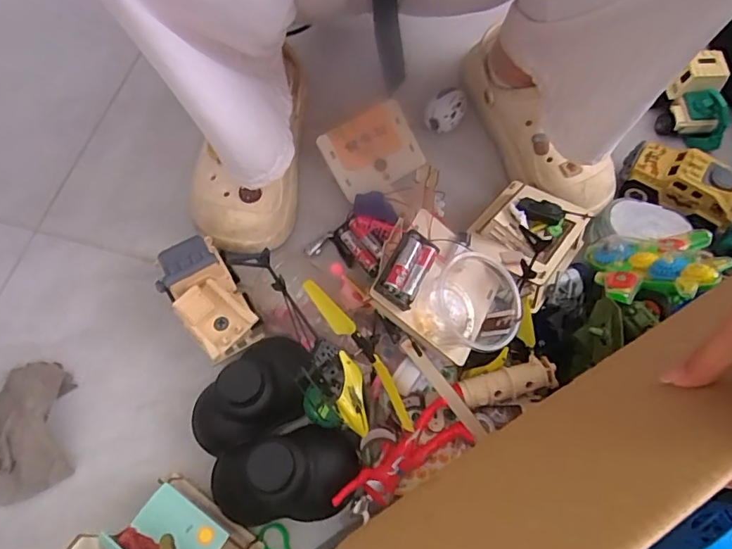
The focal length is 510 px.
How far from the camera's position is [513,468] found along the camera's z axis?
30.0 cm

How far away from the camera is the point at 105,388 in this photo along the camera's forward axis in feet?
1.538

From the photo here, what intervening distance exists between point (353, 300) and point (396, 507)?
0.206 meters

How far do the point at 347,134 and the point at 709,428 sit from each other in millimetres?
403

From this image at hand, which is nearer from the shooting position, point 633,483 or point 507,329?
point 633,483

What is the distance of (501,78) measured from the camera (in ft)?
1.781

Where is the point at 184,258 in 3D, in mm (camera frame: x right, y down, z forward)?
(-158, -14, 444)

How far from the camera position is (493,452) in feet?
1.047

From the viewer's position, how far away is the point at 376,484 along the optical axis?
411 mm

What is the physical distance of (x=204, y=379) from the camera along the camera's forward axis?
1.529 ft

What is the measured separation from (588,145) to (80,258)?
49.2 centimetres

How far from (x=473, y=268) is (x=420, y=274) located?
0.198 ft

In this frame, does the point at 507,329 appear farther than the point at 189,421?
No

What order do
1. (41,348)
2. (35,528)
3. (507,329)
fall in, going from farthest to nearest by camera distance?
(41,348)
(35,528)
(507,329)

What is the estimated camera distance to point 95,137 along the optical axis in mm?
576

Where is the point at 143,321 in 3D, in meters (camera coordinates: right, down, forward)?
(-0.214, 0.045, 0.491)

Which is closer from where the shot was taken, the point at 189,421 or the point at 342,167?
the point at 189,421

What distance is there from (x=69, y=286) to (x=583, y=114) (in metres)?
0.503

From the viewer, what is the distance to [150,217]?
1.766ft

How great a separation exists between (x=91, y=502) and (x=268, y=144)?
1.093ft

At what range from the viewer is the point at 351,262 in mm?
509

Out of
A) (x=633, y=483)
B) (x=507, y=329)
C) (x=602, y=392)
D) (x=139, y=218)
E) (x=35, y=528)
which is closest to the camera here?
(x=633, y=483)

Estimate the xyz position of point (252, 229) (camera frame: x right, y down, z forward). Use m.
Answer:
(-0.106, -0.043, 0.478)
